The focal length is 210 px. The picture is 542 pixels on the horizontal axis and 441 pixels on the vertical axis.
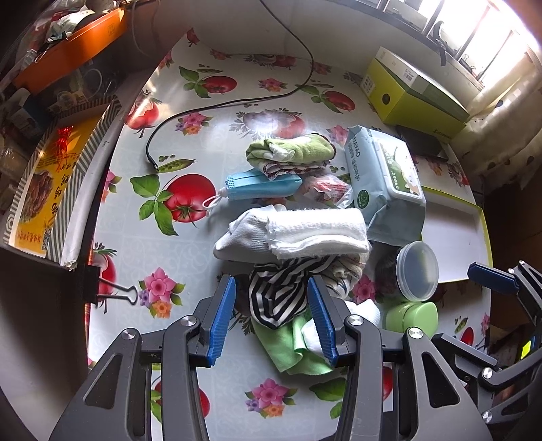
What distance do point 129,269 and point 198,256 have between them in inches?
3.67

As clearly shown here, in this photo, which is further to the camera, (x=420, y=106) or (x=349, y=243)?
(x=420, y=106)

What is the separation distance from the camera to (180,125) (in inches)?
11.21

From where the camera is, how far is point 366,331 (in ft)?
0.226

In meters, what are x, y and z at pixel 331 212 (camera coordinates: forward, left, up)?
(0.196, -0.061, 0.014)

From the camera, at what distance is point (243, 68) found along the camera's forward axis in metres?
0.362

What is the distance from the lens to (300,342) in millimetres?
176

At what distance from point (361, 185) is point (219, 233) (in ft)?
0.620

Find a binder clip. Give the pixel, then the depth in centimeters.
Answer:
(115, 292), 19.6 centimeters

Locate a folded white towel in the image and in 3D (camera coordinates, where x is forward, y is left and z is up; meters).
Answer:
[315,234], at (0.187, -0.042, -0.006)

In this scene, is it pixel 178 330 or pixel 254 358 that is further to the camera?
pixel 254 358

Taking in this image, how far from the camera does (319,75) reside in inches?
15.42

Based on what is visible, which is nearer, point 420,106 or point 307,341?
point 307,341

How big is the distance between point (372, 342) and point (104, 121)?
0.461 m

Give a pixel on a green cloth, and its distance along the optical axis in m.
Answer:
[291,346], 0.182 m

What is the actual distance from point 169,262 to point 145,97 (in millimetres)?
275

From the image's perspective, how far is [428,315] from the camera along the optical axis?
0.172 metres

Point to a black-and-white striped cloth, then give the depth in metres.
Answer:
(278,292), 0.193 metres

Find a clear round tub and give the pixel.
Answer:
[417,271]

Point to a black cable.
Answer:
[237,100]

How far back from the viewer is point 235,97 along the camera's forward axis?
32.0 centimetres

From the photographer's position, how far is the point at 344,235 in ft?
0.634

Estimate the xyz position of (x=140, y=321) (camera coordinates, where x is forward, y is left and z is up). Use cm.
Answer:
(19.2, 15.1, -10.9)
